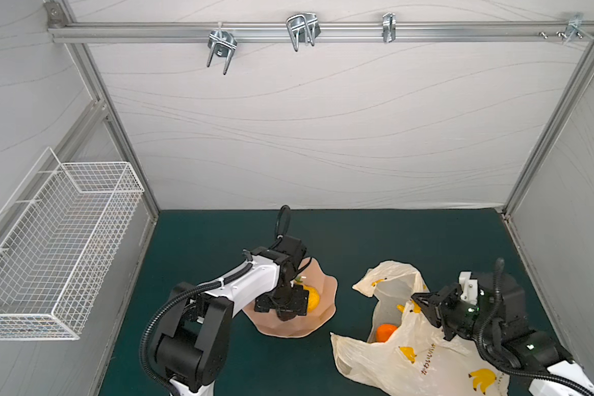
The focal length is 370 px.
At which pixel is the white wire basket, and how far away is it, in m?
(29, 273), 0.686 m
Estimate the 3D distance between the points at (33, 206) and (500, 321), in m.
0.85
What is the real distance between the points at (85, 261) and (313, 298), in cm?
52.4
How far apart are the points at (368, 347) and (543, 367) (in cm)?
29.9
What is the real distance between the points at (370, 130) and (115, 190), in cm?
66.0
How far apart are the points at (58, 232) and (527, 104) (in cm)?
116.9
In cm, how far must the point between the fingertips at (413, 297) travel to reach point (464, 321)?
14.0
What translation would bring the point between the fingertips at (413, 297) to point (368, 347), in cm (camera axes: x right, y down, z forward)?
-10.2, 9.0, -5.6
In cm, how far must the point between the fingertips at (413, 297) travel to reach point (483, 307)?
18.9
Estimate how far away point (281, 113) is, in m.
0.99
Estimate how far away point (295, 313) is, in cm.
86.9
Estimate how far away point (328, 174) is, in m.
1.17
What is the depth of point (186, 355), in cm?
51.5
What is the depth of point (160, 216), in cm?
125.4
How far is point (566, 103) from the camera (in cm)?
96.6
